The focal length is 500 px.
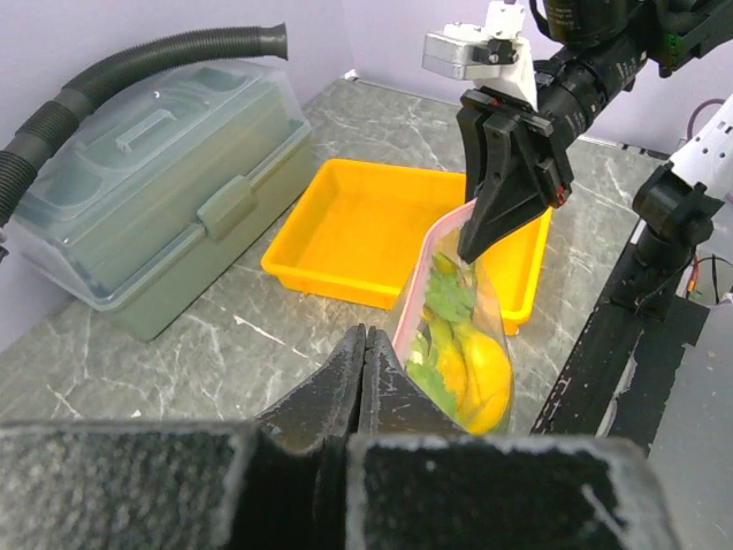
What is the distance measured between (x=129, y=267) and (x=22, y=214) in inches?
5.19

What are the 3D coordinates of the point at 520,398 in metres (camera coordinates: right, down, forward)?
(0.184, 0.147, 0.580)

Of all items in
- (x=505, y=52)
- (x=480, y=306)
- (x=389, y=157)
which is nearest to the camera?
(x=505, y=52)

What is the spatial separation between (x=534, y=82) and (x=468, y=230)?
12.0cm

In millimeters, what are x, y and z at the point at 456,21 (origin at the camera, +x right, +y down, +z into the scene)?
(169, -476, 923)

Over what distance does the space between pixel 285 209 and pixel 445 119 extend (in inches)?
14.47

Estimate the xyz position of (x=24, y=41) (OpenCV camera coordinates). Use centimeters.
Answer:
(-43.7, -29.8, 65.3)

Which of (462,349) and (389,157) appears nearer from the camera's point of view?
(462,349)

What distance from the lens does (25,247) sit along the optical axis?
654 millimetres

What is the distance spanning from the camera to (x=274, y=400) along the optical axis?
0.63 meters

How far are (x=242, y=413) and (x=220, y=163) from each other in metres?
0.34

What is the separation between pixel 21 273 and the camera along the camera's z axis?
29.24 inches

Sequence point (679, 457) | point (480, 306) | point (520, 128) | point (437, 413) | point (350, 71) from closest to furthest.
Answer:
point (437, 413)
point (520, 128)
point (480, 306)
point (679, 457)
point (350, 71)

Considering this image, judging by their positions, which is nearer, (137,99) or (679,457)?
(679,457)

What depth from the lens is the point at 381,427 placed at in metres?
0.08

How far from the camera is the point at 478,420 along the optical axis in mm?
335

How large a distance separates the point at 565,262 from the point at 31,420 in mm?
758

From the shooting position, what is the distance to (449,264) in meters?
0.38

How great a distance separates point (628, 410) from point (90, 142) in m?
0.76

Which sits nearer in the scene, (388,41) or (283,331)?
(283,331)

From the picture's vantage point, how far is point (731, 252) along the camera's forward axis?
659mm

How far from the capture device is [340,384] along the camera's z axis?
9.7cm

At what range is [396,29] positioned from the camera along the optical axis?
40.00 inches
